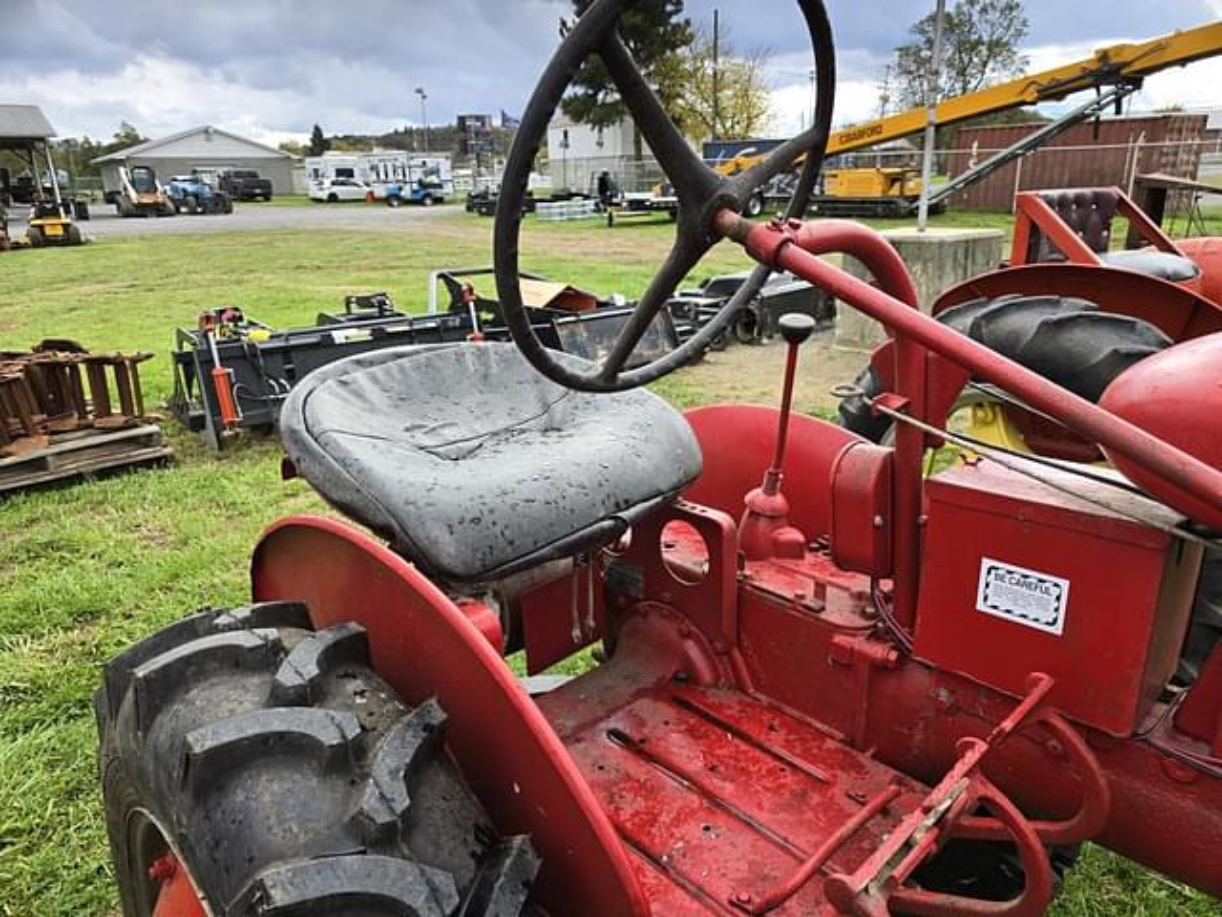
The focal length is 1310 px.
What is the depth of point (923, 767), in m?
1.461
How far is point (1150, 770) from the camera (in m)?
1.291
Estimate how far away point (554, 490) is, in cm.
147.4
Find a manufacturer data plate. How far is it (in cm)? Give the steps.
Location: (1022, 595)
Edges: (980, 579), (1064, 612)
Span in pixels = sqrt((1064 - 980)^2 + (612 - 579)^2) = 90 px
Actual span: about 9.0 cm
Depth = focal length * actual span / span in pixels = 1310 * 9.0 / 90 = 131.0 cm
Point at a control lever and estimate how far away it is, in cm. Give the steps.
Location: (768, 495)
Edges: (764, 558), (797, 314)
Span in pixels = sqrt((797 - 764)^2 + (558 - 314)^2) = 246 px
Actual span: about 31.4 cm
Depth = focal length * actual span / span in pixels = 1310 * 31.4 / 246 = 167.2 cm
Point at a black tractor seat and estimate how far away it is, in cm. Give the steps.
Location: (484, 455)
Edges: (281, 432), (694, 478)
Span in pixels = sqrt((694 - 281)^2 + (478 - 432)^2) = 416 px
Actual span: about 48.5 cm
Depth = focal length * actual span / span in pixels = 1310 * 48.5 / 416 = 152.7 cm
